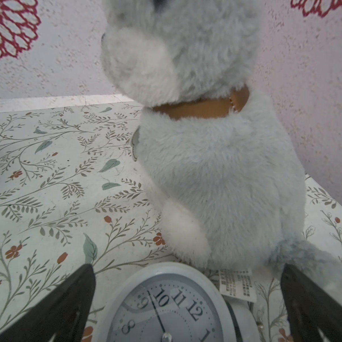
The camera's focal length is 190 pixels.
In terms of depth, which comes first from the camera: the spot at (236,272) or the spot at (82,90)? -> The spot at (236,272)
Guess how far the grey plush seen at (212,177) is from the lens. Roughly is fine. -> 126 mm
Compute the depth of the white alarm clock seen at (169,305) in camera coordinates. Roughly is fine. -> 129 mm
